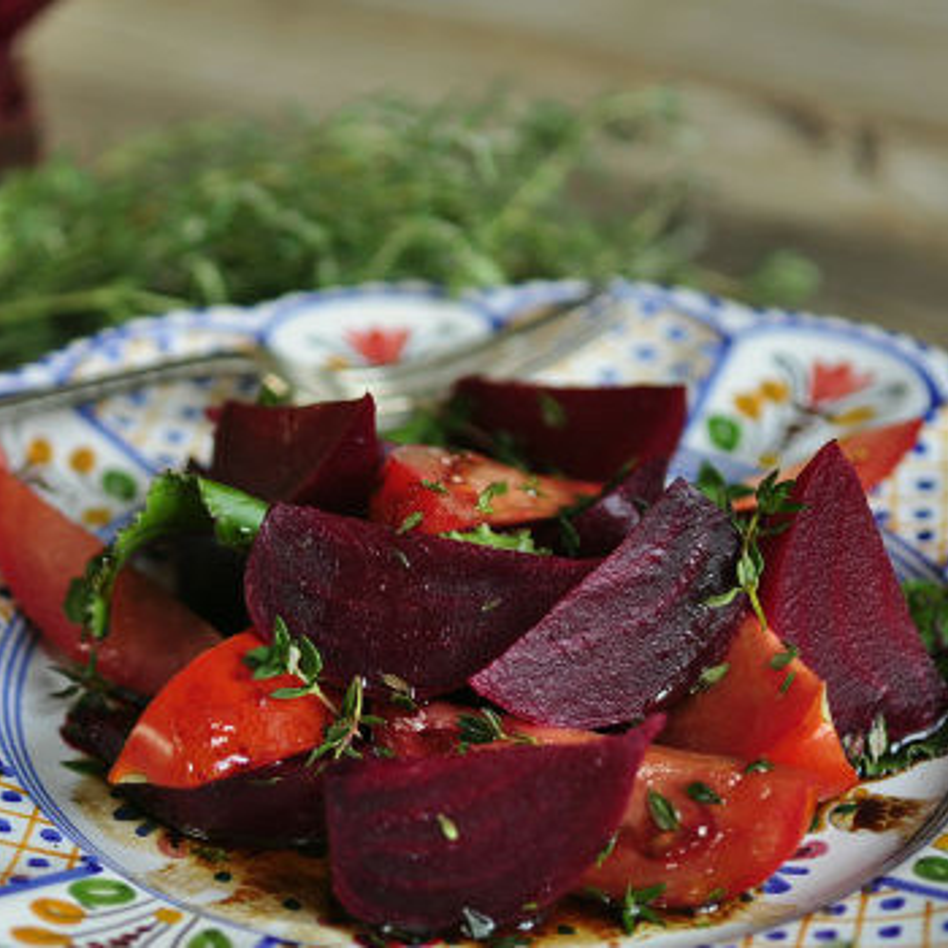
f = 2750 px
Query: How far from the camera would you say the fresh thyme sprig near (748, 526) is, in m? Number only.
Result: 0.463
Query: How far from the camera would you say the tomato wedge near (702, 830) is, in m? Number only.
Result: 0.432
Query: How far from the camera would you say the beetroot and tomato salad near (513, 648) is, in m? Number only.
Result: 0.446
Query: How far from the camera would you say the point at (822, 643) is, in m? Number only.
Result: 0.463
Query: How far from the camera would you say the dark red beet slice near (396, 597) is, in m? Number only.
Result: 0.455
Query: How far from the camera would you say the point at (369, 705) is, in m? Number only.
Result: 0.454
